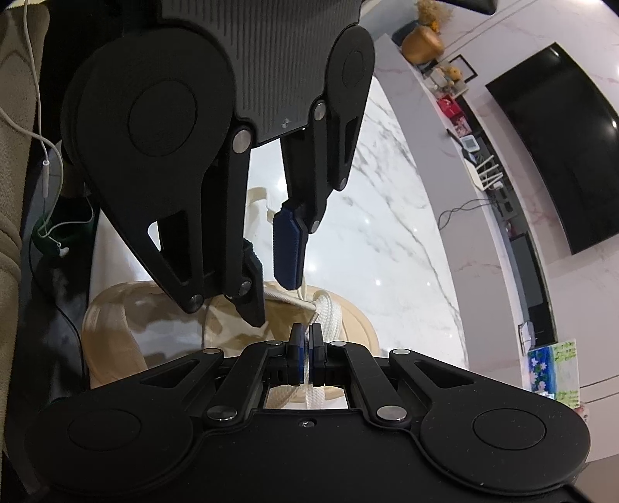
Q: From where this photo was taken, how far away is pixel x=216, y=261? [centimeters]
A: 10.1
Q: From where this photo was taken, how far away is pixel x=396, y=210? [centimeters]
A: 48.2
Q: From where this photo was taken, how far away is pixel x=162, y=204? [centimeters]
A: 6.6
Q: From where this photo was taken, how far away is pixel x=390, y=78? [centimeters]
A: 185.6
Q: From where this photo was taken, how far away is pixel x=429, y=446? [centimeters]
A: 4.2
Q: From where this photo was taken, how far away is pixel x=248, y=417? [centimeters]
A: 5.8
